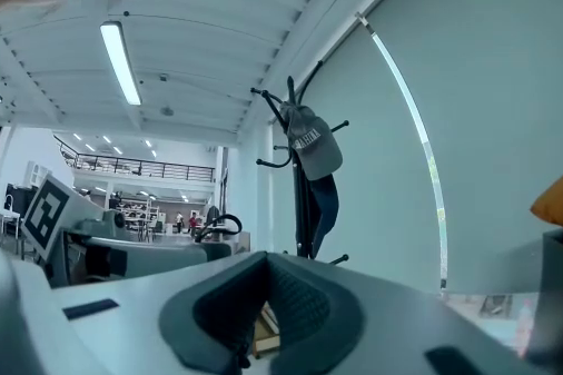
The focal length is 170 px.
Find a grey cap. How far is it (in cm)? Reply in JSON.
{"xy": [309, 135], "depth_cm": 42.1}
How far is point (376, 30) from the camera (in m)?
0.853
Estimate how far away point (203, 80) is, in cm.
197.2
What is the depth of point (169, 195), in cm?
311.7
